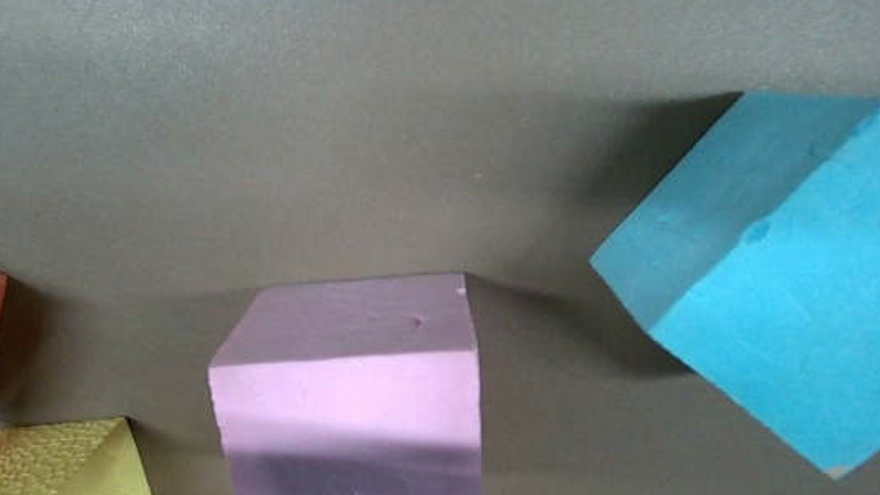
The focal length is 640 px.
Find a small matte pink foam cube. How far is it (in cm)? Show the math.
Pixel: (346, 383)
Opposite edges: (220, 430), (479, 417)
Size in pixels = √((479 − 220)² + (430 − 417)²) = 259 px
True size ≈ 6.2 cm
Depth = focal length × true size / size in pixels = 640 × 6.2 / 259 = 15.3 cm
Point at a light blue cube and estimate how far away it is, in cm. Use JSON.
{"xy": [750, 264], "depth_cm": 13.1}
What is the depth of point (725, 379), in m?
0.14
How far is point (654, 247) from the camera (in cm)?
16.1
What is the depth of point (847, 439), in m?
0.14
